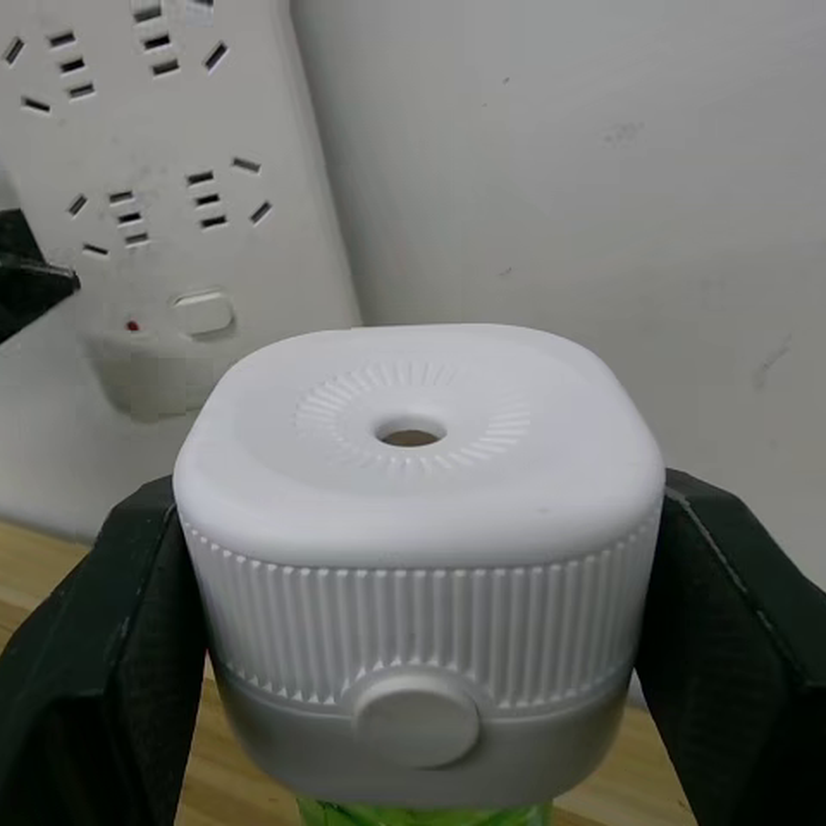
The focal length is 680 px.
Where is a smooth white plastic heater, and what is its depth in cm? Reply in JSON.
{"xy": [422, 506], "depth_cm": 6.4}
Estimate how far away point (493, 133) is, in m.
0.200
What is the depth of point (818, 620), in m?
0.060
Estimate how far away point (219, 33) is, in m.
0.172
